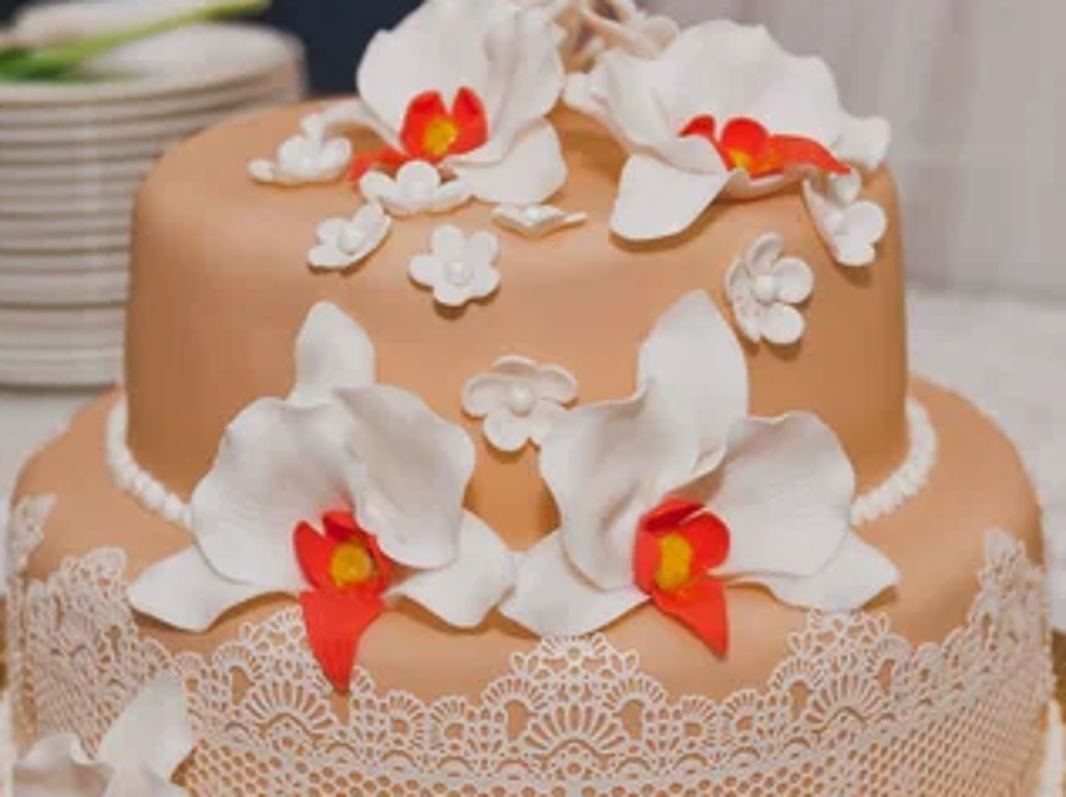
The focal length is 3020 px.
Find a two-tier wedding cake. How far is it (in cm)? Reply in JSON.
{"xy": [529, 533], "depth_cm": 77.9}
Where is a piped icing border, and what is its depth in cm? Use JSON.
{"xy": [859, 516], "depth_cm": 82.3}
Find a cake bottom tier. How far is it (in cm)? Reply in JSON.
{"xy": [580, 741], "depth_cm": 75.9}
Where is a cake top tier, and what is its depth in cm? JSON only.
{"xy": [526, 300], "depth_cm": 78.1}
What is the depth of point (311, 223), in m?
0.808
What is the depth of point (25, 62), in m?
1.266
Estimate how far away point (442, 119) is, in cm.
82.9
